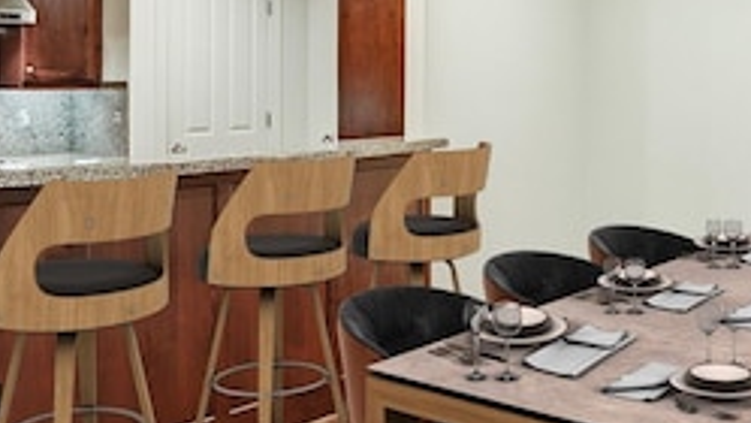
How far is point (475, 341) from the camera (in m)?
2.430
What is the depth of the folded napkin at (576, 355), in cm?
244.7
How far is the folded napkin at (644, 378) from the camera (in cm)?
222.7
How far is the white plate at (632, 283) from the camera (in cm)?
307.6
